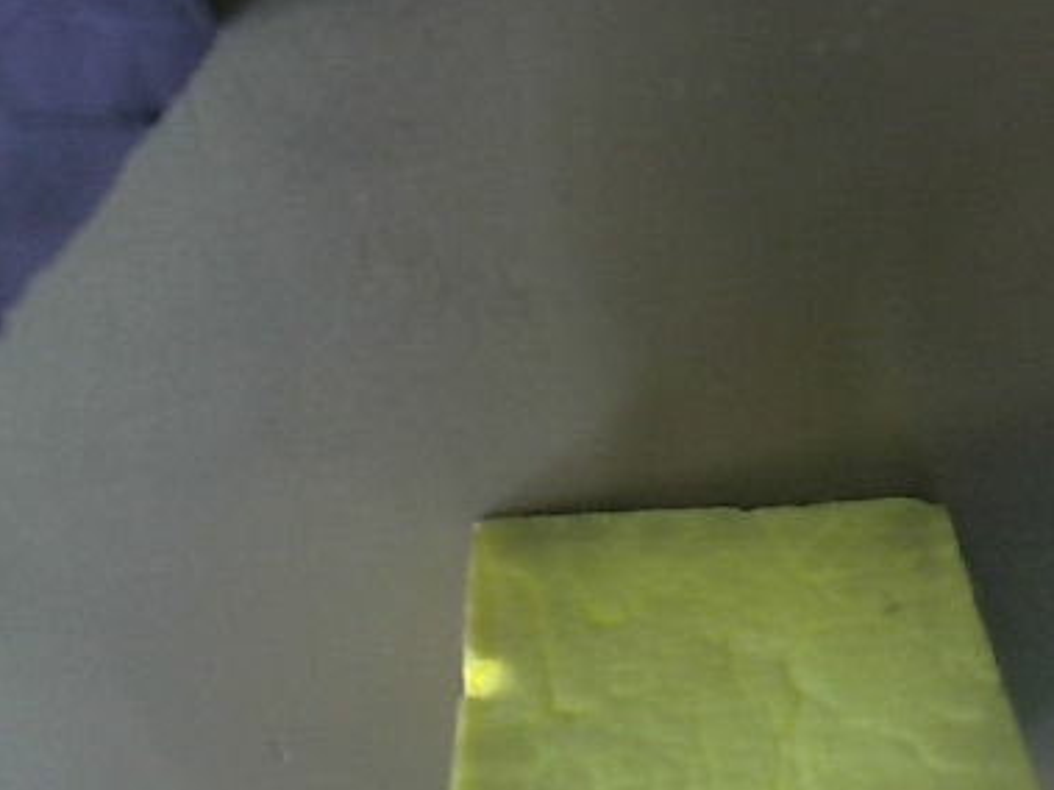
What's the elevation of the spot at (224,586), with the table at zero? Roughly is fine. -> About 0 inches
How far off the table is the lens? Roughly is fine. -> About 5 inches
